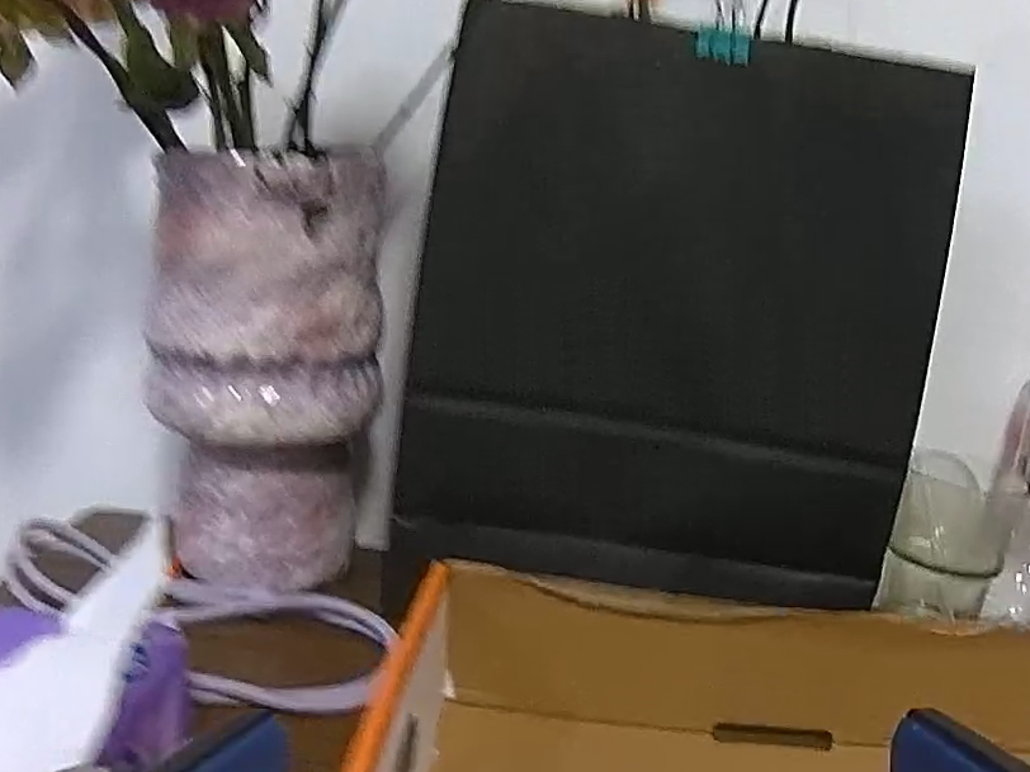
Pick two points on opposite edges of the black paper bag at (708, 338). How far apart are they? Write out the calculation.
Real size ≈ 25.0 cm
Endpoints: (417, 293), (925, 372)
Size in pixels = √((925 - 417)² + (372 - 293)²) = 514 px
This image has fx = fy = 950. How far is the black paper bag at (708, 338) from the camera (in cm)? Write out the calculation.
Distance from the camera = focal length · real size / size in pixels = 950 · 25.0 / 514 = 46.2 cm
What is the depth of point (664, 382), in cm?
46.1
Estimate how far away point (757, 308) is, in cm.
44.7
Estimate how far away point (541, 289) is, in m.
0.449
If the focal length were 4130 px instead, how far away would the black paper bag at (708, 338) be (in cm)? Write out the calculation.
Distance from the camera = focal length · real size / size in pixels = 4130 · 25.0 / 514 = 200.9 cm
